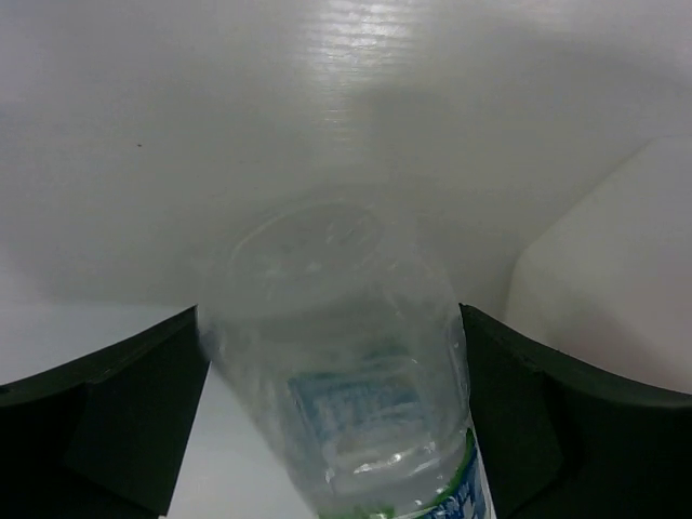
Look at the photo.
The distance between the lens and the point at column 176, row 125 is 4.8 inches.
The point at column 554, row 418 sits 3.0 inches from the camera.
The camera depth at the point at column 229, row 67 is 4.5 inches.
The point at column 625, row 144 lies at a distance from the point at column 176, row 125 of about 5.9 inches.
